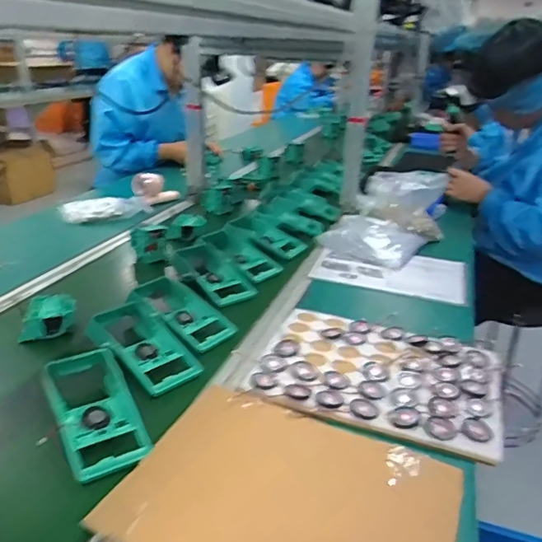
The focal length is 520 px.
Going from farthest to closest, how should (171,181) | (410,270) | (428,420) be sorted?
(171,181), (410,270), (428,420)

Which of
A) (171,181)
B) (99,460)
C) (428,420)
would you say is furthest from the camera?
(171,181)

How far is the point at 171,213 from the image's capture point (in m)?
1.309

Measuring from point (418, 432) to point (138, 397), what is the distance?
35.5 centimetres

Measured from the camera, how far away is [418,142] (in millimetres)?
2341

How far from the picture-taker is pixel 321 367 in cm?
74.5

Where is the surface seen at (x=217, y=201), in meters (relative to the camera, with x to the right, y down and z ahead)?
(-0.148, -0.191, 1.433)

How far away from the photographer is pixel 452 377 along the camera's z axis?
2.419 feet

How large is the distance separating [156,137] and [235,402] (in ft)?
4.710

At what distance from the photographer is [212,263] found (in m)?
1.078

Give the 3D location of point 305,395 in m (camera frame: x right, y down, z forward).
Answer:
(0.044, 0.162, 0.680)

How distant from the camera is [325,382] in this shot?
70.5 cm

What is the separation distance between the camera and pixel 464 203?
153.7 cm

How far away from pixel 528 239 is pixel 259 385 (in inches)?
42.02

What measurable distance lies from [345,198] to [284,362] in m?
0.775

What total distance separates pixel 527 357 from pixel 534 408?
24.8 centimetres

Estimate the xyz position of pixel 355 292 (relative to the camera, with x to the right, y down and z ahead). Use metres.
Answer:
(0.174, 0.043, 1.074)

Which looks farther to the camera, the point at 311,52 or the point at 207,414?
the point at 311,52

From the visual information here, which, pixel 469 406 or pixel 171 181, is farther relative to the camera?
pixel 171 181

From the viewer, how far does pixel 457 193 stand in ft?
5.258

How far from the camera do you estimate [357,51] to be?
1.339 metres

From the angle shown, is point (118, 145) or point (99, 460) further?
point (118, 145)

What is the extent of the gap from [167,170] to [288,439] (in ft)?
5.160
